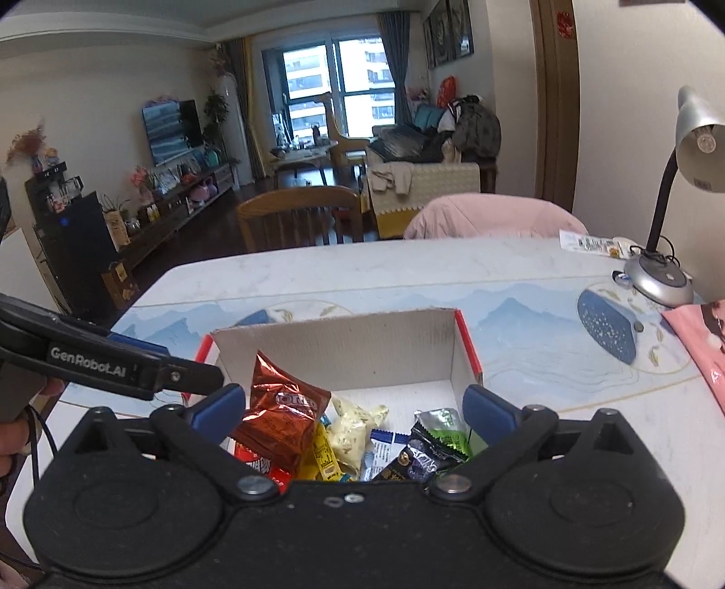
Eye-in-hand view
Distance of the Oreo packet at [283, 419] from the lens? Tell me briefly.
26.0 cm or so.
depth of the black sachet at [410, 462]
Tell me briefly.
It's 24.9 cm away.
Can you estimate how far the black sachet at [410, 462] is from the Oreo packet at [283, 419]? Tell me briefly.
Estimated: 10.8 cm.
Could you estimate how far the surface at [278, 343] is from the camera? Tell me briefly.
I'd estimate 36.3 cm.
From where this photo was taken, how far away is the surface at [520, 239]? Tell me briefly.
67.8 cm from the camera.
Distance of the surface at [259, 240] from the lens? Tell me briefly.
I'd estimate 121.9 cm.
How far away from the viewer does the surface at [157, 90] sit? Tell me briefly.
272.2 cm.
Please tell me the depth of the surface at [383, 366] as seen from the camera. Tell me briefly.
About 38.3 cm.
